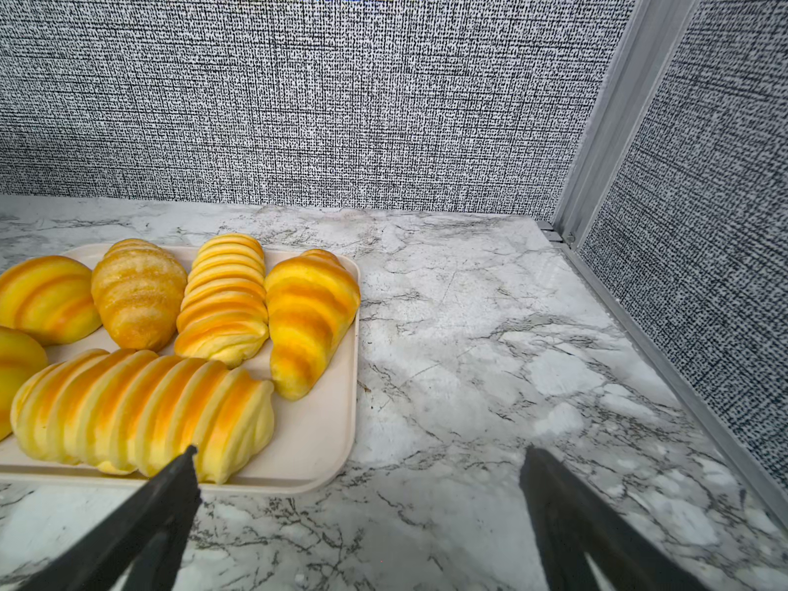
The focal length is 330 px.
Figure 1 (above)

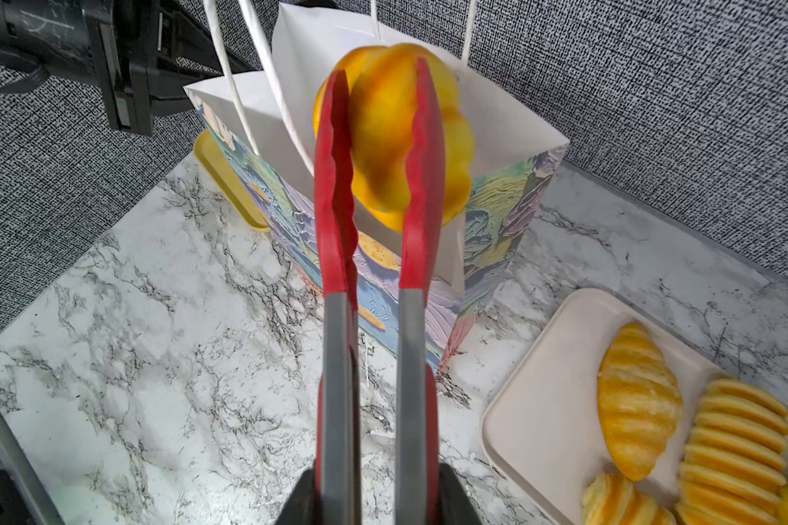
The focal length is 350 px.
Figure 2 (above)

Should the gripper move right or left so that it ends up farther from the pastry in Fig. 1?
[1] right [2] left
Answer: [1] right
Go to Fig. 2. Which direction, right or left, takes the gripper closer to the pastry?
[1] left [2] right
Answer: [2] right
